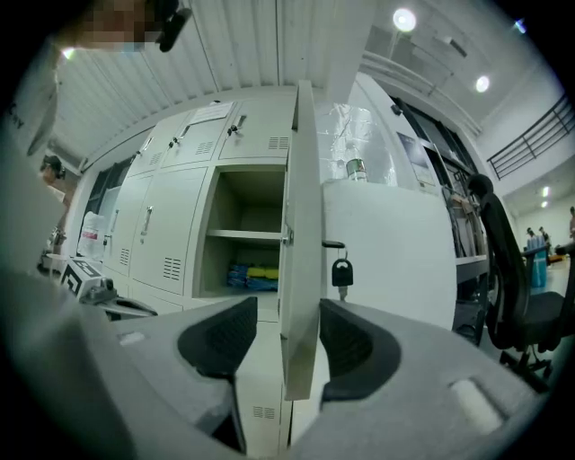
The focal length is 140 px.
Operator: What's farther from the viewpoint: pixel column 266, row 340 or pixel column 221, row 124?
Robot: It would be pixel column 221, row 124.
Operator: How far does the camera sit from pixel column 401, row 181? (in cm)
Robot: It's 93.8cm away.
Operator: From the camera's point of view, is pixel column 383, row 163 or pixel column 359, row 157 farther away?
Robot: Pixel column 383, row 163 is further away.
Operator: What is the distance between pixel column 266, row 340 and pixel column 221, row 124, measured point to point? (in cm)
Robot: I get 81.5cm.
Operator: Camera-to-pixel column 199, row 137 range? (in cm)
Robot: Around 45.8cm.
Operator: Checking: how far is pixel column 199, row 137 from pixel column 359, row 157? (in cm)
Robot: The distance is about 66.0cm.
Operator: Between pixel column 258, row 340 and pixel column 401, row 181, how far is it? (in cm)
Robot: 143.3cm
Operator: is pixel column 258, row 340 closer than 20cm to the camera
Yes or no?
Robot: no
